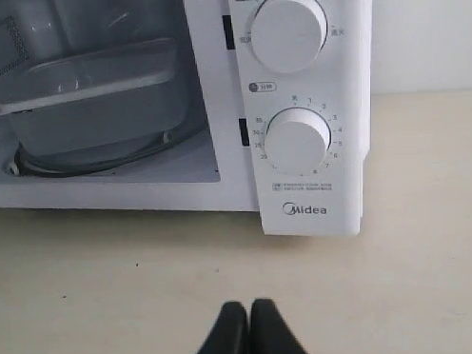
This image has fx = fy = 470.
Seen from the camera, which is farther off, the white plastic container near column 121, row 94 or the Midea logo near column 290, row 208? white plastic container
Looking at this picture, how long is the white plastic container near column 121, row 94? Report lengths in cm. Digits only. 17.8
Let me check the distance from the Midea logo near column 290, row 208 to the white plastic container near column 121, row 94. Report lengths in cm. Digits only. 21.0
